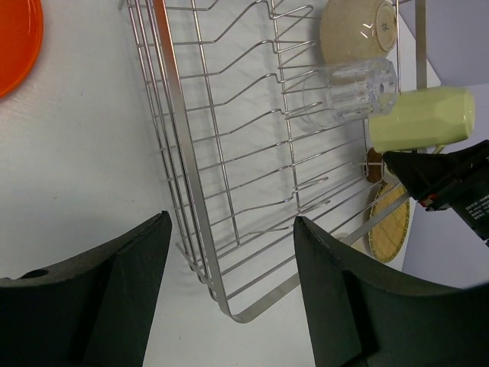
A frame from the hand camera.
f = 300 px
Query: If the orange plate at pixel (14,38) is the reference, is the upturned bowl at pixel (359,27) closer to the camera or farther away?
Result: Farther
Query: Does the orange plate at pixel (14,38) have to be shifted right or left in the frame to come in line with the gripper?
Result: Right
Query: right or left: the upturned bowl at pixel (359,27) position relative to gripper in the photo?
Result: Right
